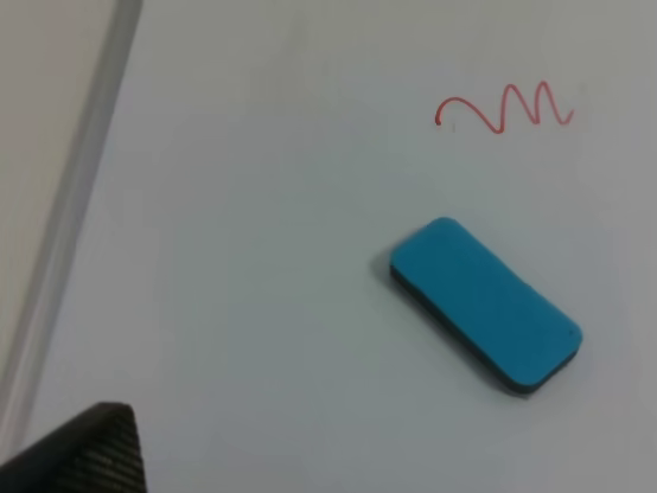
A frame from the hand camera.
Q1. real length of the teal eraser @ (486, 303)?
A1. 11.0 centimetres

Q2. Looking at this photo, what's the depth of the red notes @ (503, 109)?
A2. 47.5 centimetres

